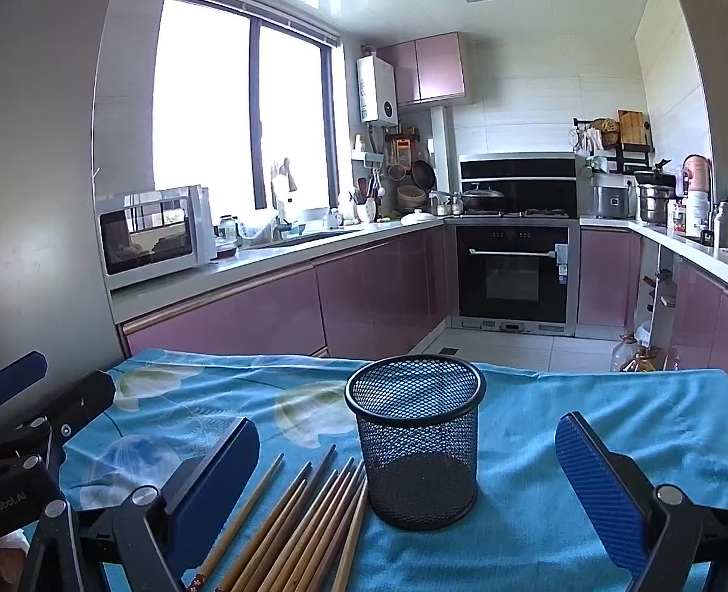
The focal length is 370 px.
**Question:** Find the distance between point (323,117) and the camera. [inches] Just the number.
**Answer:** 95.5

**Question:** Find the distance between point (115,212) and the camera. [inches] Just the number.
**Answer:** 32.5

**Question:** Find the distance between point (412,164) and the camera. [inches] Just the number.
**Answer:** 113.1

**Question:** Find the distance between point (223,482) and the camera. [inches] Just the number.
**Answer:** 3.3

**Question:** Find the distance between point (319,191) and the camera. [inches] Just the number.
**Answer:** 97.8

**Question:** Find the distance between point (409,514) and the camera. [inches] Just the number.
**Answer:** 8.4

